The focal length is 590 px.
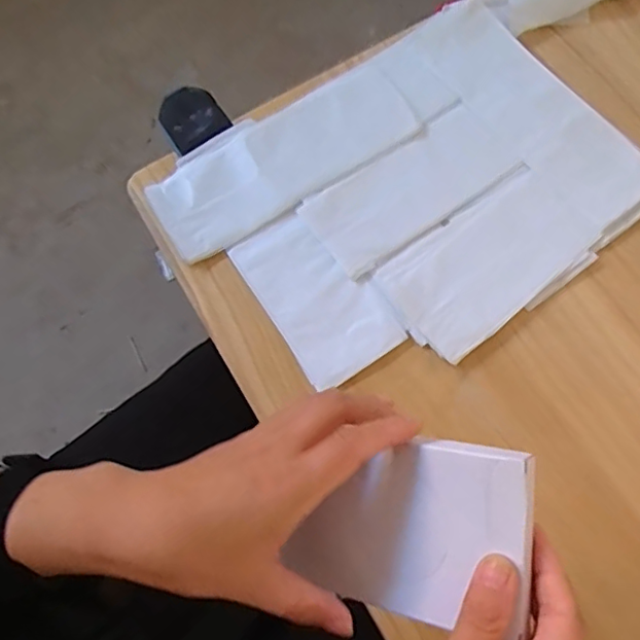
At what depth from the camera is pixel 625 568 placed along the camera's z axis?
0.430 metres

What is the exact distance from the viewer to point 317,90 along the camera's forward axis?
0.564 metres

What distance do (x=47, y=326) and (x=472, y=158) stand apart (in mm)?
876

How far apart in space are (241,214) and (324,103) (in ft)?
0.447

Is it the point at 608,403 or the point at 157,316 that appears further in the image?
the point at 157,316

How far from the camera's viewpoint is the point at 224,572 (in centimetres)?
25.7

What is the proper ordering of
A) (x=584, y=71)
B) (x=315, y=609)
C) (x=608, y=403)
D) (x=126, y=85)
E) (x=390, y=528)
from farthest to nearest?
1. (x=126, y=85)
2. (x=584, y=71)
3. (x=608, y=403)
4. (x=390, y=528)
5. (x=315, y=609)

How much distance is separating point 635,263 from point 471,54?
0.247 meters

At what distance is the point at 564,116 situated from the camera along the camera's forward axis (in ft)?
1.768

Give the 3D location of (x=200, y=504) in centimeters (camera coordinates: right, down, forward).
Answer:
(-5.3, 8.2, 26.0)

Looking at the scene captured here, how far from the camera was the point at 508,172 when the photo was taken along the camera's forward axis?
20.78 inches

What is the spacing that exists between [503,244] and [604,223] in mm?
88

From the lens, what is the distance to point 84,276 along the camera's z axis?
1.136 m

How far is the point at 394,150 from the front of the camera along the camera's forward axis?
0.539 meters

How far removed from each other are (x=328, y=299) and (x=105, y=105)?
0.949 m

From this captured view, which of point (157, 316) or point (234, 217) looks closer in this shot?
point (234, 217)

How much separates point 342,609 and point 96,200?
3.501 ft

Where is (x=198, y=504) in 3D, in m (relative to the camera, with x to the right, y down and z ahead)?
(-0.054, 0.082, 0.260)

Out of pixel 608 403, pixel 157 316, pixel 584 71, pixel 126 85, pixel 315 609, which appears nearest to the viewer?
pixel 315 609

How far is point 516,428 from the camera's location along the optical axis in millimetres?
462

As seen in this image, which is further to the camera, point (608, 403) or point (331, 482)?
point (608, 403)

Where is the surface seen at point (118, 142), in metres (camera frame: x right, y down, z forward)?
(-0.425, -0.375, 1.236)

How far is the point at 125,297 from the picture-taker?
3.588 feet
